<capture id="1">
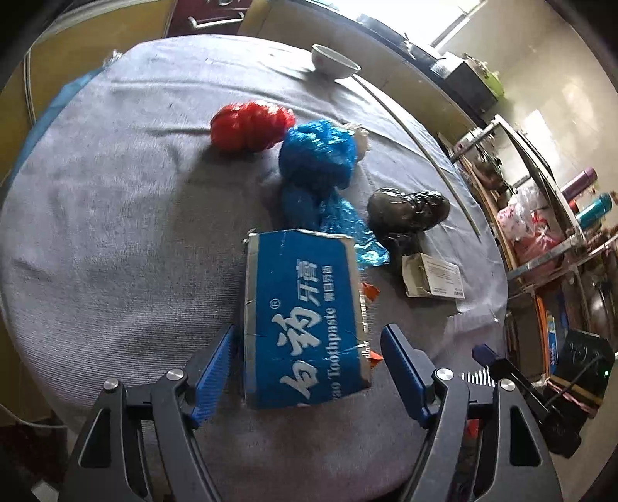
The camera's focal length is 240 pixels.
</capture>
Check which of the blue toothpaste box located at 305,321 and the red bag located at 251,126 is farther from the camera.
The farther one is the red bag.

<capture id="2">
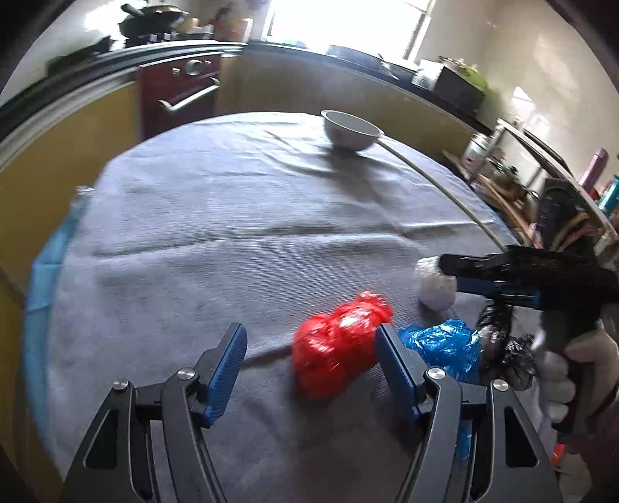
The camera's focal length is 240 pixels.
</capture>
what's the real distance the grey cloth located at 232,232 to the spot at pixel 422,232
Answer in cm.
roughly 24.6 centimeters

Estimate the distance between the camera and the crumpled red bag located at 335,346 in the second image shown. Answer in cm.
It's roughly 13.1 centimeters from the lens.

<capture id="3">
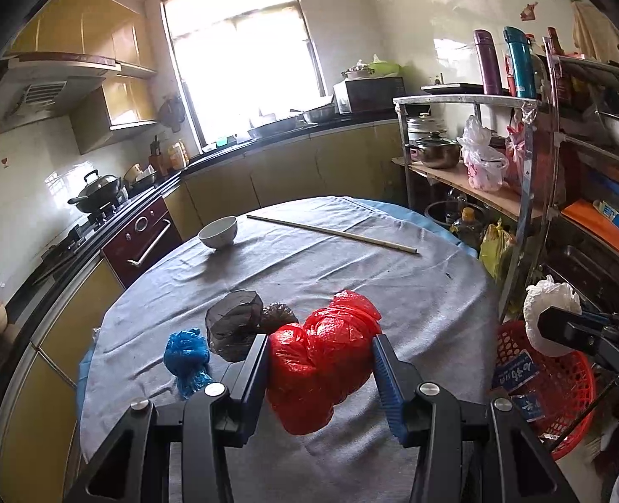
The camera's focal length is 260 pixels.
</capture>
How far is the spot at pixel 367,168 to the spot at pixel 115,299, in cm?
That's roughly 156.6 centimeters.

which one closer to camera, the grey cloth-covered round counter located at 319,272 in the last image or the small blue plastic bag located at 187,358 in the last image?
The small blue plastic bag is closer.

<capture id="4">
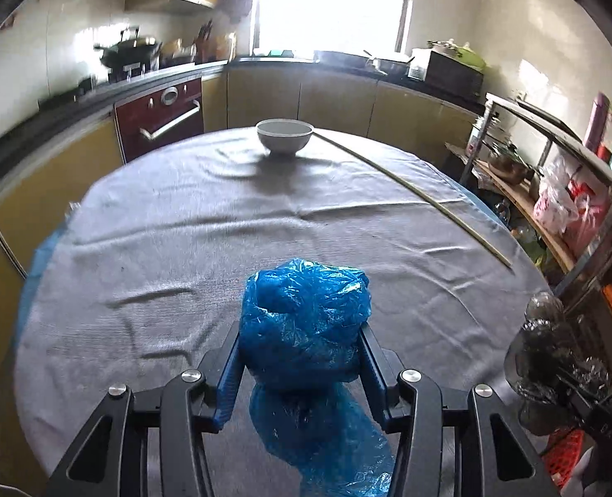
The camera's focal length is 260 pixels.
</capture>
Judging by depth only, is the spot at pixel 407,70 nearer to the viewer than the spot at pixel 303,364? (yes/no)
no

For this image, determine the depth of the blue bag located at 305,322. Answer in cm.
It's roughly 9.7 centimeters from the lens.

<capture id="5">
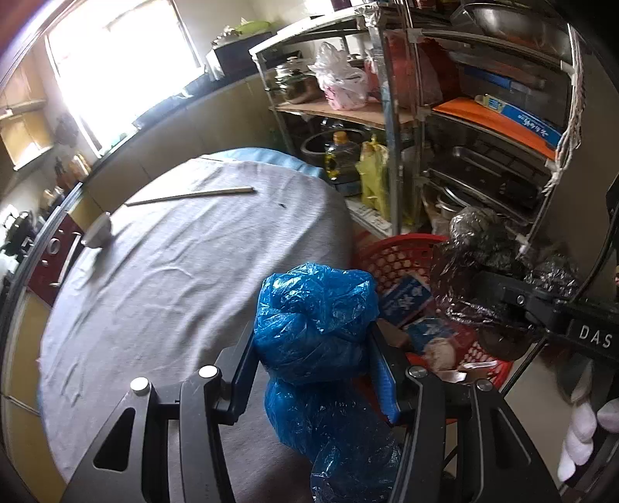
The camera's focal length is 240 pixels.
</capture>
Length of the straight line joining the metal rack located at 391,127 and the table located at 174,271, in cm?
It's about 51.8 centimeters.

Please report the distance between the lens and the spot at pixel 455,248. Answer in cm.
14.1 centimeters, roughly.

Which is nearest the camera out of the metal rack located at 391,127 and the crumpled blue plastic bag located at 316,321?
The crumpled blue plastic bag.

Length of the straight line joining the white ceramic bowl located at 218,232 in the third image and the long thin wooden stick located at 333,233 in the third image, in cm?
Around 32.0 centimeters, point to point.

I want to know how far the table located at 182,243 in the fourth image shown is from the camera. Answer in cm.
I'd say 29.3 centimeters.

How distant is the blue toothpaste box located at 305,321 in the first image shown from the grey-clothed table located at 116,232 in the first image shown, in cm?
Roughly 13.9 centimeters in a straight line.

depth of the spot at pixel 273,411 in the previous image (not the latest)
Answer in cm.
Close to 9.9 centimeters.

